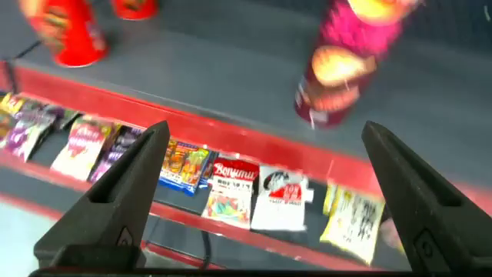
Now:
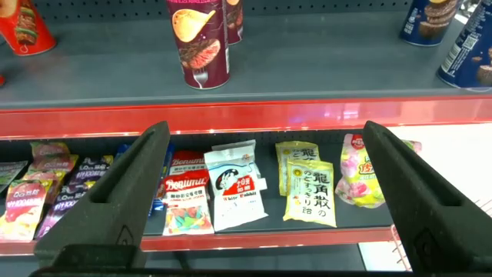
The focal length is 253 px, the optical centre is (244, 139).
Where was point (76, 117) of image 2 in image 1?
[175, 118]
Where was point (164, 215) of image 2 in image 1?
[207, 197]
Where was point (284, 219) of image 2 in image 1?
[321, 239]
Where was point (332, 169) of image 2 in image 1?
[383, 203]
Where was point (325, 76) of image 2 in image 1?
[454, 149]
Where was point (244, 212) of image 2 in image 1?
[283, 219]
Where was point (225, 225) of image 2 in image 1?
[262, 226]
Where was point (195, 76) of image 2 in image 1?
[312, 114]
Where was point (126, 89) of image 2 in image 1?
[230, 100]
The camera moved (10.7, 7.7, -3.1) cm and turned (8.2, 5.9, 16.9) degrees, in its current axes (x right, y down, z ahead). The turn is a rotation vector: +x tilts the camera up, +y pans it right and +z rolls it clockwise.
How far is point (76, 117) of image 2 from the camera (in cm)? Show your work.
Same point in image 1: (175, 118)
Lens distortion: small
Without the rotation = (175, 118) rotated by (-8.2, -5.9, -16.9) degrees = (148, 179)
Shift in x = 148 − 76 = 72 px
Pixels from centre = 148 − 244 = -96 px
Depth = (focal length × move right − pixels from centre × move ahead) / shift = (253 × 10.7 − (-96) × (-3.1)) / 72 = (2707.1 − 297.6) / 72 = 2409.5 / 72 = 33.5 cm
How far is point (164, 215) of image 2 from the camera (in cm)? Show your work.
Same point in image 1: (207, 197)
Lens distortion: small
Without the rotation = (207, 197) rotated by (-8.2, -5.9, -16.9) degrees = (203, 251)
Shift in x = 203 − 164 = 39 px
Pixels from centre = 203 − 244 = -41 px
Depth = (focal length × move right − pixels from centre × move ahead) / shift = (253 × 10.7 − (-41) × (-3.1)) / 39 = (2707.1 − 127.1) / 39 = 2580 / 39 = 66.2 cm
